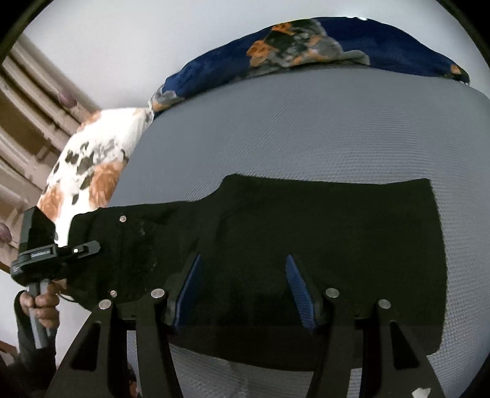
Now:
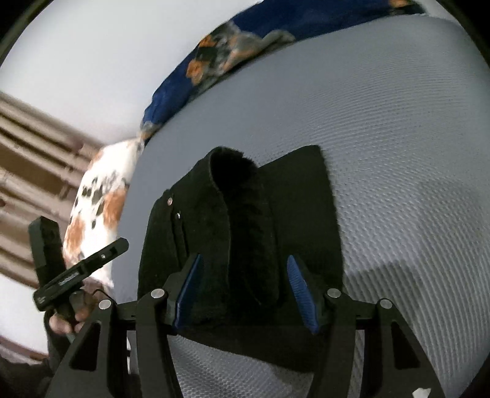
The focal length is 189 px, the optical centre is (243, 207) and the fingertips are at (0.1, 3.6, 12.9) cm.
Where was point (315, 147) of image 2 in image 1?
[426, 181]
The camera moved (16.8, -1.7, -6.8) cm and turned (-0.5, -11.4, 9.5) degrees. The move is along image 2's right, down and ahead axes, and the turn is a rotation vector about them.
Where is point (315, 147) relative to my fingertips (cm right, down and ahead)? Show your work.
In image 1: (426, 181)
Lens distortion: too large to triangulate
Depth ~ 17.2 cm
Right of the camera ~ 7.2 cm
Down from the camera ~ -6.0 cm
From the fingertips = (right, down, depth) - fingertips = (7.2, -6.0, 17.2) - (0.1, 3.6, 12.9) = (7.1, -9.6, 4.3) cm
Would the fingertips close on that exact spot? no
